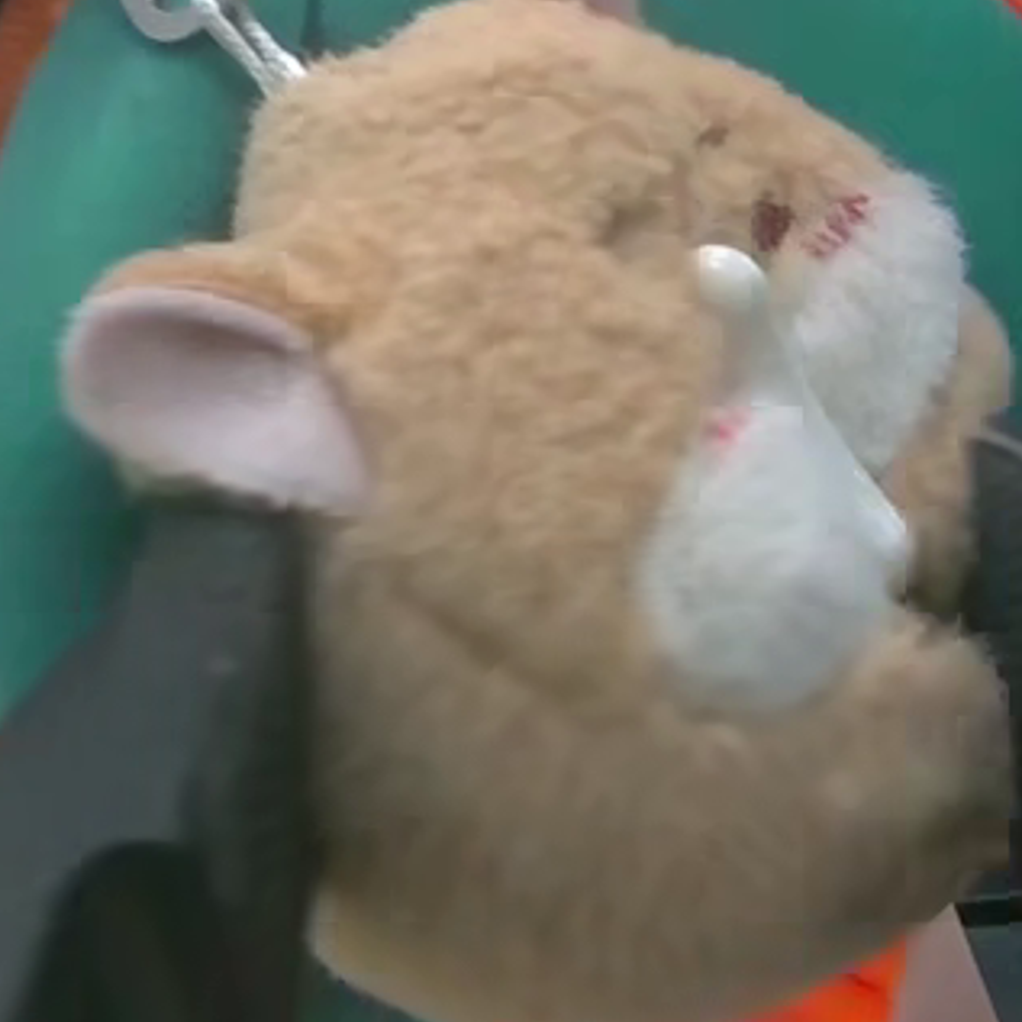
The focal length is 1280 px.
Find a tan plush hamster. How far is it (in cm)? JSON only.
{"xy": [572, 520], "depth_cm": 7.5}
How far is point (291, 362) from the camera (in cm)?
7.9
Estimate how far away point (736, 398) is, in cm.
8.1
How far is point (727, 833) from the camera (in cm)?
7.5
